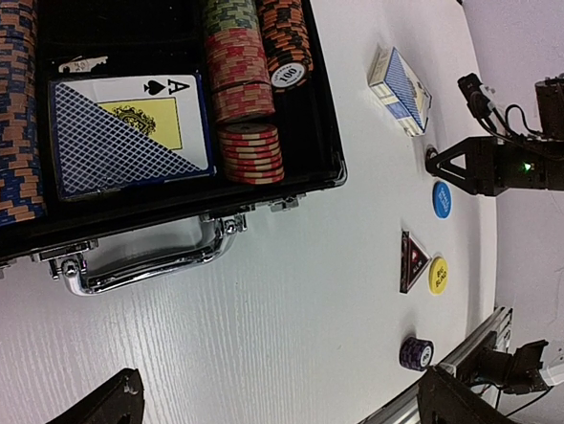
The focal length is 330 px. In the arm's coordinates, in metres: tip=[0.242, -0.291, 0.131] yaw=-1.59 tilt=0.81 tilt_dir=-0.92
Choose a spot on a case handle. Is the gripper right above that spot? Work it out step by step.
Case handle: pixel (79, 281)
Going straight down, the gripper lands at: (154, 310)
Error right in the image ≈ -0.049 m
Error up in the image ≈ 0.024 m
Image right, in the arm's axes = (cos(yaw), sin(yaw)) = (cos(-1.59), sin(-1.59)) = (-0.019, -1.000)
Image up, in the arm's axes = (-sin(yaw), cos(yaw)) = (1.000, -0.019)
Move = error right × image right + error up × image up = -0.049 × (-0.019, -1.000) + 0.024 × (1.000, -0.019) = (0.025, 0.049) m
Target = tip + move = (0.242, -0.291) + (0.025, 0.049) = (0.267, -0.242) m
Distance to move = √(0.025² + 0.049²) = 0.055 m
Lined up (within 0.02 m)? 0.055 ≥ 0.02, so no
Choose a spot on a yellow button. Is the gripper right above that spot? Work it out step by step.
Yellow button: pixel (439, 270)
Going straight down, the gripper lands at: (154, 310)
Error right in the image ≈ 0.360 m
Error up in the image ≈ 0.000 m
Image right, in the arm's axes = (cos(yaw), sin(yaw)) = (cos(-1.59), sin(-1.59)) = (-0.019, -1.000)
Image up, in the arm's axes = (-sin(yaw), cos(yaw)) = (1.000, -0.019)
Move = error right × image right + error up × image up = 0.360 × (-0.019, -1.000) + 0.000 × (1.000, -0.019) = (-0.007, -0.360) m
Target = tip + move = (0.242, -0.291) + (-0.007, -0.360) = (0.235, -0.651) m
Distance to move = √((-0.007)² + (-0.360)²) = 0.360 m
Lined up (within 0.02 m)? 0.360 ≥ 0.02, so no
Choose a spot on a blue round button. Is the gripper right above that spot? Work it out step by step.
Blue round button: pixel (441, 198)
Going straight down, the gripper lands at: (154, 310)
Error right in the image ≈ 0.365 m
Error up in the image ≈ 0.097 m
Image right, in the arm's axes = (cos(yaw), sin(yaw)) = (cos(-1.59), sin(-1.59)) = (-0.019, -1.000)
Image up, in the arm's axes = (-sin(yaw), cos(yaw)) = (1.000, -0.019)
Move = error right × image right + error up × image up = 0.365 × (-0.019, -1.000) + 0.097 × (1.000, -0.019) = (0.090, -0.367) m
Target = tip + move = (0.242, -0.291) + (0.090, -0.367) = (0.332, -0.658) m
Distance to move = √(0.090² + (-0.367)²) = 0.378 m
Lined up (within 0.02 m)? 0.378 ≥ 0.02, so no
